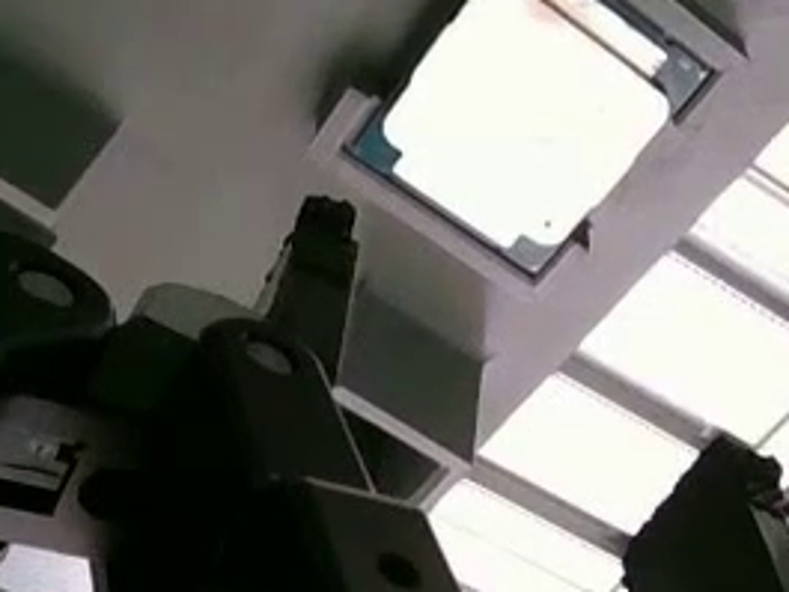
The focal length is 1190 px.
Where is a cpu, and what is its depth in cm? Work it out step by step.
Location: (528, 114)
Edge pixels: (436, 39), (626, 168)
Apparent span = √((626 - 436)² + (168 - 39)²) = 230 px
Physical span ≈ 4.3 cm
Depth = focal length · physical span / apparent span = 1190 · 4.3 / 230 = 22.2 cm
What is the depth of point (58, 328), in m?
0.101
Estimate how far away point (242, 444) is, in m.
0.097
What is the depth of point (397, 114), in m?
0.223
